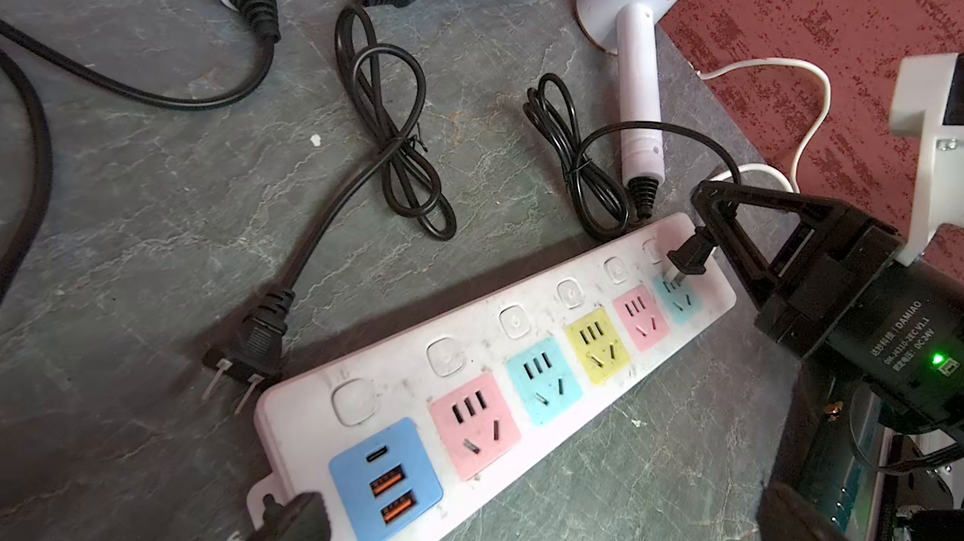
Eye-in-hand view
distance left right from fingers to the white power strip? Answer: Close to 55 millimetres left.
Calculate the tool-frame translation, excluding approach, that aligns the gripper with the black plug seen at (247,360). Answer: It's 116 millimetres left and 23 millimetres down in the gripper's frame.
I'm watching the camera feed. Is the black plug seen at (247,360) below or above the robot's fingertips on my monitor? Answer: In the shot, the black plug seen at (247,360) is above the robot's fingertips.
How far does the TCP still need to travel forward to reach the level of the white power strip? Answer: 72 millimetres ahead.
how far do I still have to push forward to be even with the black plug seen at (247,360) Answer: Approx. 76 millimetres.
